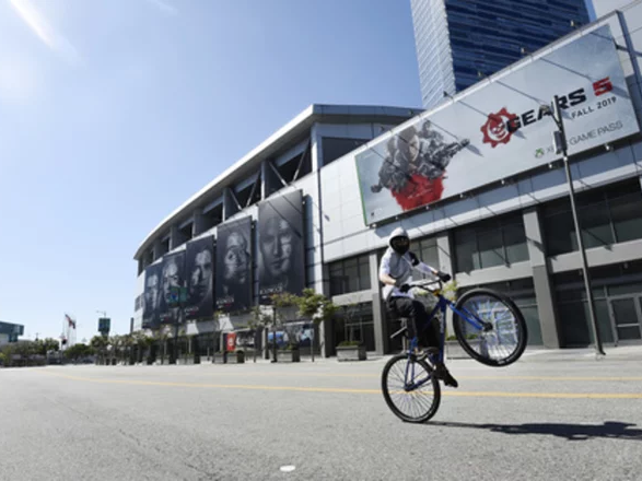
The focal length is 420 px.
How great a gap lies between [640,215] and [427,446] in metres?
23.4

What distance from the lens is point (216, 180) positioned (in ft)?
187

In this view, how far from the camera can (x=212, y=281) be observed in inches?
2102

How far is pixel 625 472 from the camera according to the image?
8.14 ft

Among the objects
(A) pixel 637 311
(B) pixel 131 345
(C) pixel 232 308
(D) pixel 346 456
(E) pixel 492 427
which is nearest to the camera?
(D) pixel 346 456

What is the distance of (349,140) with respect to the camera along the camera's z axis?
42906mm

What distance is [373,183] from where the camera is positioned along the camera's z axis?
33.3 m

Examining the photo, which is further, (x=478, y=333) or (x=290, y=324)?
(x=290, y=324)

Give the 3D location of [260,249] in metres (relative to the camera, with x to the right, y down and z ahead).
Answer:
(-6.44, 0.98, 44.67)

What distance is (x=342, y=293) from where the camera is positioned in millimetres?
36763

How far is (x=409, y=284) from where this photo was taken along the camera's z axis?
502 cm

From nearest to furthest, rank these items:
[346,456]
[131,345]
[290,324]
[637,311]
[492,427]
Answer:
[346,456], [492,427], [637,311], [290,324], [131,345]

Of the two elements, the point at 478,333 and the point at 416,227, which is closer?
the point at 478,333

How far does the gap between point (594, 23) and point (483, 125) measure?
7.49 meters

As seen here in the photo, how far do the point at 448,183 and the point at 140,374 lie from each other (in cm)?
2264

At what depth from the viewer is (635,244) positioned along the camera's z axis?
20.9 m

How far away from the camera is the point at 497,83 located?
26187 mm

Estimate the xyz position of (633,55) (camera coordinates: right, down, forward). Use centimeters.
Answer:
(1615, -958, 2141)

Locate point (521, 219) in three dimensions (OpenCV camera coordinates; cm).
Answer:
(1220, -131, 2536)

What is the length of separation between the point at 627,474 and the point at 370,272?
104 feet

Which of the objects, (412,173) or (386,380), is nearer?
(386,380)

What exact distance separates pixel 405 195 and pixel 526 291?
10706 millimetres

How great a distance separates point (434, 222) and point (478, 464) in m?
27.5
